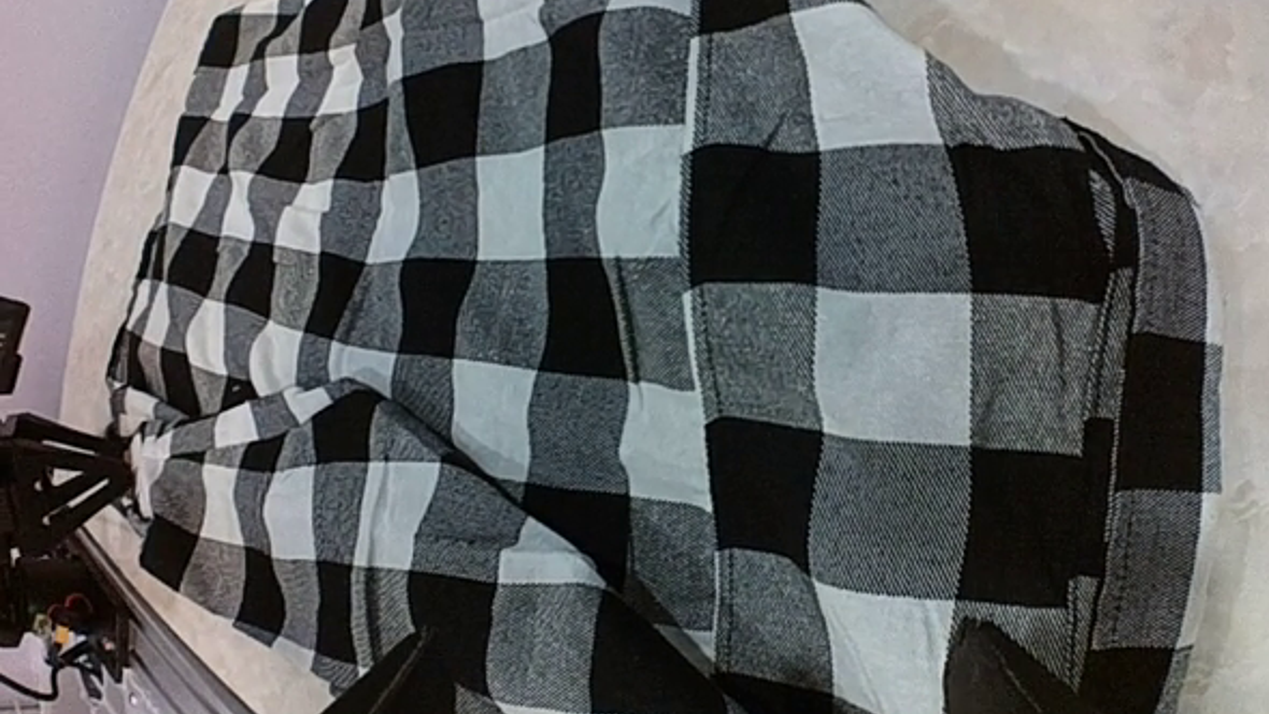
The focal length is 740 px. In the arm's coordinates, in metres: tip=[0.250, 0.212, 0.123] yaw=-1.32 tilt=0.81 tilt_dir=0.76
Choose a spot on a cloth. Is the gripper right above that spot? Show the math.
Cloth: pixel (614, 321)
Where the gripper would land: (862, 583)
Offset right in the image: about -0.079 m
Offset up in the image: about 0.079 m
Image right, in the arm's axes = (cos(yaw), sin(yaw)) = (cos(-1.32), sin(-1.32)) = (0.248, -0.969)
Image up, in the arm's axes = (-sin(yaw), cos(yaw)) = (0.969, 0.248)
Move = offset right * image right + offset up * image up = -0.079 * (0.248, -0.969) + 0.079 * (0.969, 0.248) = (0.057, 0.096) m
Target = tip + move = (0.250, 0.212) + (0.057, 0.096) = (0.307, 0.308) m
Length of the move = sqrt(0.057^2 + 0.096^2) = 0.112 m
Lined up (within 0.02 m)? 0.112 >= 0.02, so no
